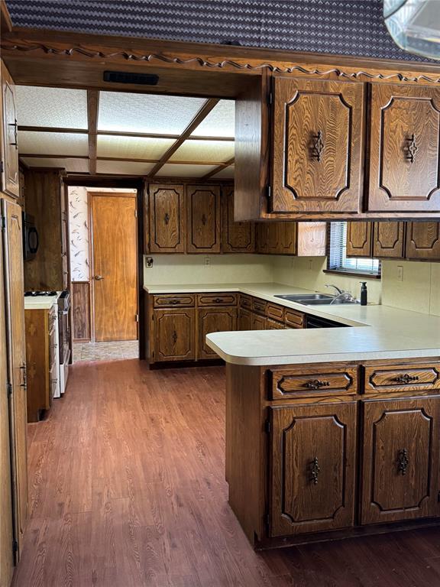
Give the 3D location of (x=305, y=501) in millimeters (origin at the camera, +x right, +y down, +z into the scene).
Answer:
(400, 966, 2402)

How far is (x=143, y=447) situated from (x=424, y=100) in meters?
2.77

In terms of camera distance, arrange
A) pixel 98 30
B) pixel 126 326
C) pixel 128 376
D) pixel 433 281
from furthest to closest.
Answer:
pixel 126 326, pixel 128 376, pixel 433 281, pixel 98 30

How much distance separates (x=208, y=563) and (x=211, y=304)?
3845mm

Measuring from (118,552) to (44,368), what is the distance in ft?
6.69

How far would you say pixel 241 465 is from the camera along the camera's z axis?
2592mm

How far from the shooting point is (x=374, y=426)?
2.46m

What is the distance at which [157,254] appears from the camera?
6.21 meters

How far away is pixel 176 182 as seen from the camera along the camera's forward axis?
6.08m

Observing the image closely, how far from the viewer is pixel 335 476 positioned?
2.43 m

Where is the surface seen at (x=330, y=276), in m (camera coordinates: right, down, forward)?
(1.09, -0.17, 5.09)

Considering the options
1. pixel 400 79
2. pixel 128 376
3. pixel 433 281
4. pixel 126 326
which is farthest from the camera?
pixel 126 326

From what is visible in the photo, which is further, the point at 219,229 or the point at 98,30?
the point at 219,229

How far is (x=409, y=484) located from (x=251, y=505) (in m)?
0.78

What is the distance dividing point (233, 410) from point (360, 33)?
1893mm

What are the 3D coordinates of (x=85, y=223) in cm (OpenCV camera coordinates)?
(-194, -101, 746)

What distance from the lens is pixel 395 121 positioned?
2436 millimetres

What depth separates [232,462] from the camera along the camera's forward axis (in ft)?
9.05

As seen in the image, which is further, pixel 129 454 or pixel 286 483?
pixel 129 454

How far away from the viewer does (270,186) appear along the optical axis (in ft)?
7.60

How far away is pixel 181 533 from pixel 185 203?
4255 millimetres

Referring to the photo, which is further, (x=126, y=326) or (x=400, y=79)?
(x=126, y=326)

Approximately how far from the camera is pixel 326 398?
7.82 ft
